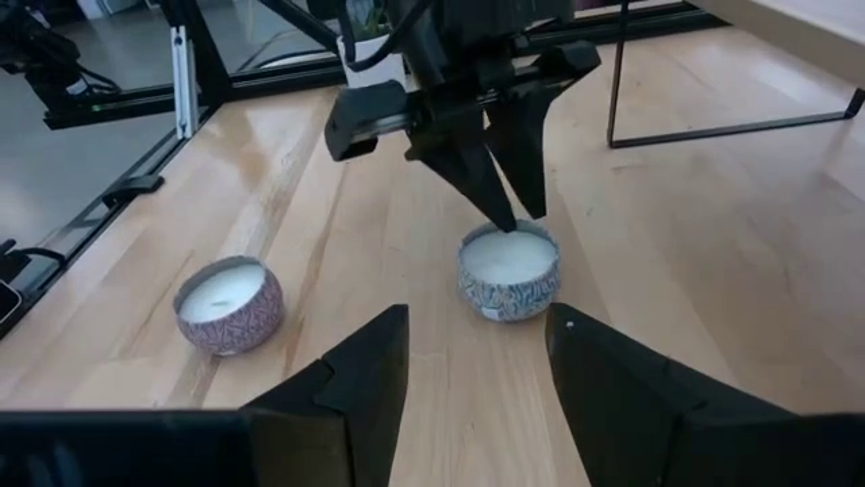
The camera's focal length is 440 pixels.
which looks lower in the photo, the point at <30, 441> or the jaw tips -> the point at <30, 441>
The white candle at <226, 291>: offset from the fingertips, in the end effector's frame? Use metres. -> left by 0.137 metres, down by 0.063 metres, forward by 0.142 metres
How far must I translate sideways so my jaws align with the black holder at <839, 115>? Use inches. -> right by 13.1 inches
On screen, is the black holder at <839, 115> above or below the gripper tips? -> above
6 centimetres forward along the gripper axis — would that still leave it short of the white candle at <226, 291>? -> yep
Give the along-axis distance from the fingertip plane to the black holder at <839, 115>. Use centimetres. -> 28.8 centimetres
